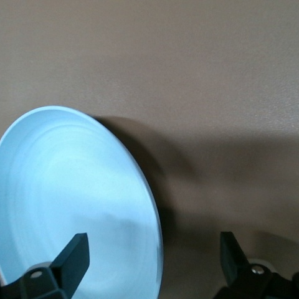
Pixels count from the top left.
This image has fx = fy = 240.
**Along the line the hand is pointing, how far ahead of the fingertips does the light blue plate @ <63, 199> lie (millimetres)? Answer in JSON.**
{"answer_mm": 69}

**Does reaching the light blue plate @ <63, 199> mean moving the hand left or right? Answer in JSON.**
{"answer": "left"}

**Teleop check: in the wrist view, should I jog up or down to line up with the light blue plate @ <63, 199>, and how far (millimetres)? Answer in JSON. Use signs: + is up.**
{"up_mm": 5}

